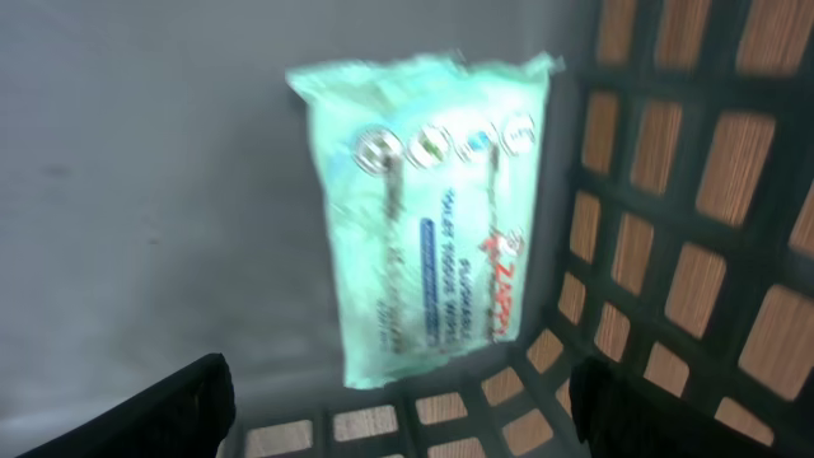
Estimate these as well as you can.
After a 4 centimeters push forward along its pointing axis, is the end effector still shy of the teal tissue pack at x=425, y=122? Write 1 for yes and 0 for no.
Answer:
1
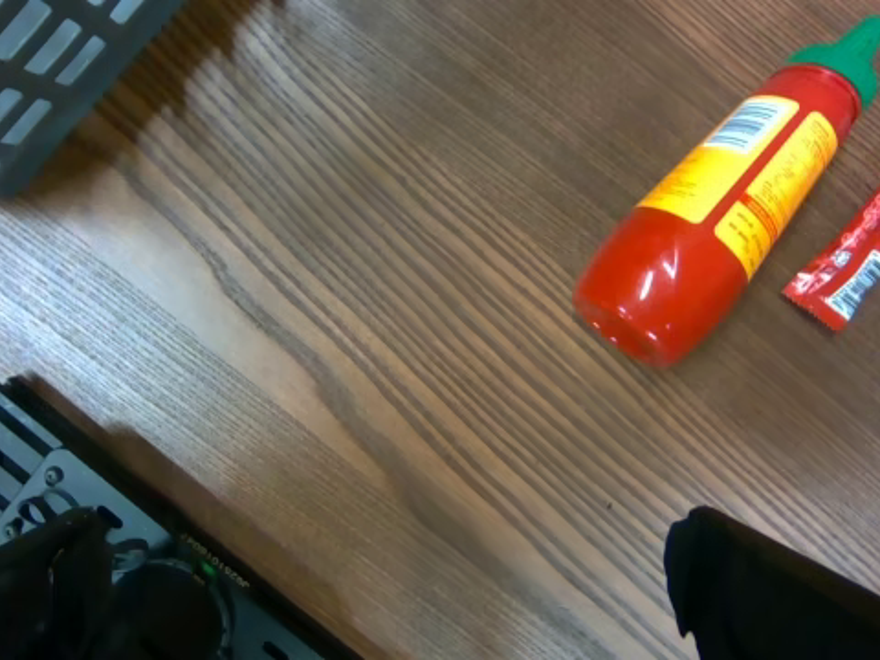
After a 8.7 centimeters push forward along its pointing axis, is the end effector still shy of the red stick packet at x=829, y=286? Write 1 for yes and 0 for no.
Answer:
1
